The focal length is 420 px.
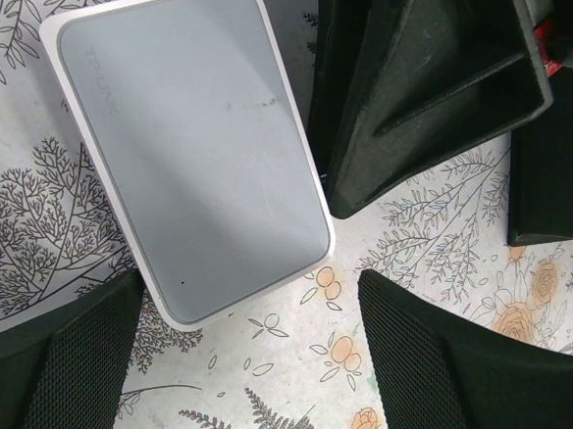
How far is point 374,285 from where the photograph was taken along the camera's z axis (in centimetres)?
13.1

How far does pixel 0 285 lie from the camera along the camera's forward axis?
128mm

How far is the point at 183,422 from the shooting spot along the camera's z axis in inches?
6.34

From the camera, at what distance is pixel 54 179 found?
13.4 cm

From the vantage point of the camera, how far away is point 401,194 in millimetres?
210

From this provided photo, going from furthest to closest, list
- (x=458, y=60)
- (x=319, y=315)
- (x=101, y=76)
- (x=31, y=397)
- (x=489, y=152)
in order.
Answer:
(x=489, y=152) > (x=319, y=315) > (x=458, y=60) > (x=101, y=76) > (x=31, y=397)

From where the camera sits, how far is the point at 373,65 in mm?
128

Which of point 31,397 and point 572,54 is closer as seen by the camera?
point 31,397

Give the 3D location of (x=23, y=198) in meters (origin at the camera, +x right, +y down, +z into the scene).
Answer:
(-0.085, -0.005, 0.129)

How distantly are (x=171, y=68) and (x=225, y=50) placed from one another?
0.018 metres

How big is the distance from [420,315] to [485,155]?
167 millimetres

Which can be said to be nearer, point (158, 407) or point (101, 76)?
point (101, 76)

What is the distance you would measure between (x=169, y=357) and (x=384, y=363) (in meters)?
0.081

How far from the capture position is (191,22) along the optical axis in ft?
0.415

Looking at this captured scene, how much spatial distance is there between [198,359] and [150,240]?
61 mm

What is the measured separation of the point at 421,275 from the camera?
22.0 centimetres

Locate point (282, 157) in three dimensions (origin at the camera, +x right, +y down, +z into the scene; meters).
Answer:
(-0.002, -0.020, 0.145)

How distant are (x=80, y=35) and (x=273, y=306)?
0.396 ft

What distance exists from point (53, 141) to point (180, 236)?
5.3cm

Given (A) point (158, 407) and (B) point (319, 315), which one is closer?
(A) point (158, 407)

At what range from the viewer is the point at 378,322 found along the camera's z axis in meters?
0.127

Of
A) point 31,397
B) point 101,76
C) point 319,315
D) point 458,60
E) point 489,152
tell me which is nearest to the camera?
point 31,397

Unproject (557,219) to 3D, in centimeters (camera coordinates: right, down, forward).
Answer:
(14.4, 0.3, 23.3)
